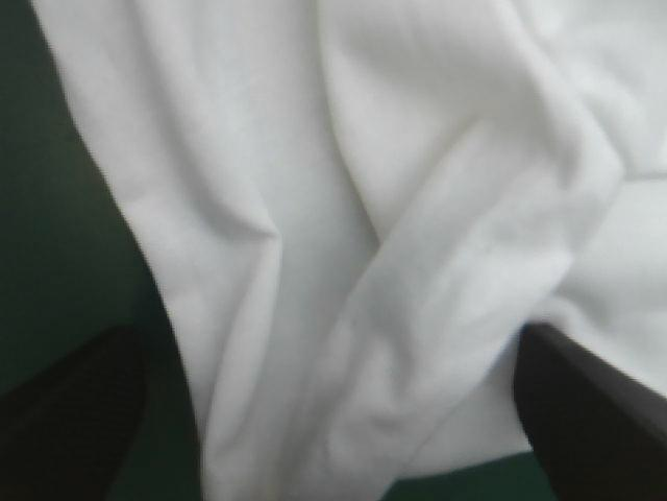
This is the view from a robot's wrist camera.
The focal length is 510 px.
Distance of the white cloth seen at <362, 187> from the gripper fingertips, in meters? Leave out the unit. 0.041
